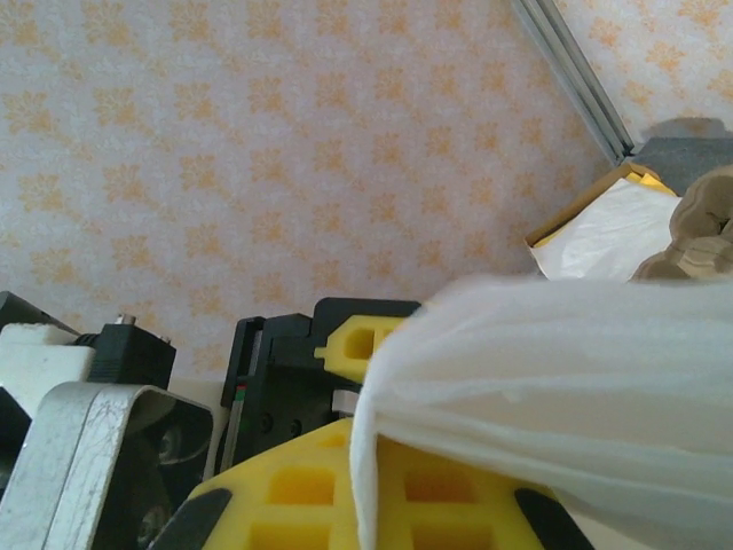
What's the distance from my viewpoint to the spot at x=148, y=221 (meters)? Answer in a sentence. In this image, the depth of the spot at x=148, y=221 is roughly 0.606 meters.
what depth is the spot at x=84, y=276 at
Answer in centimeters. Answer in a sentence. The camera sees the spot at x=84, y=276 at a depth of 59.6 centimeters.
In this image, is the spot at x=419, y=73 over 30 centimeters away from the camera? Yes.
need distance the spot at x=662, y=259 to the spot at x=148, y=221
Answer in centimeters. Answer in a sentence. Taking depth into account, the spot at x=662, y=259 and the spot at x=148, y=221 are 63.0 centimeters apart.
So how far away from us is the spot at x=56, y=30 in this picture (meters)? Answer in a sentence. The distance from the camera to the spot at x=56, y=30 is 0.515 meters.
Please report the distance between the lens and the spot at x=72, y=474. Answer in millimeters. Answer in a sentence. From the viewpoint of this photo, the spot at x=72, y=474 is 87 millimeters away.
